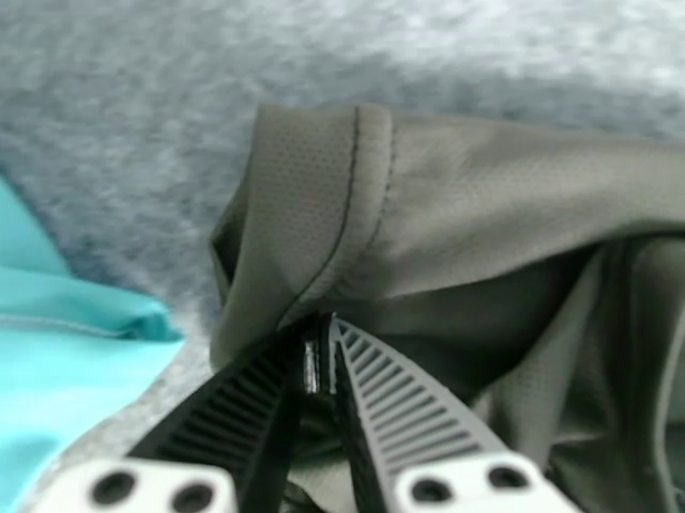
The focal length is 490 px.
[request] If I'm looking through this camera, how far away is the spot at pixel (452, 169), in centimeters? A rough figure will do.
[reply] 10 cm.
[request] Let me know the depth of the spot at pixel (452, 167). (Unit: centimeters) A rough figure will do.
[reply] 10 cm.
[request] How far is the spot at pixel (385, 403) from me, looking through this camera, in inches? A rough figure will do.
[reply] 4 in.
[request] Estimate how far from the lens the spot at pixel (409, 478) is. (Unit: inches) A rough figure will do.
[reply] 3 in.
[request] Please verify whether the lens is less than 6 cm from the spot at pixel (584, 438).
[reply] Nope.
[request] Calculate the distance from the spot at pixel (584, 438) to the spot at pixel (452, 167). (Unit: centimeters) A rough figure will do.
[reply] 9 cm.
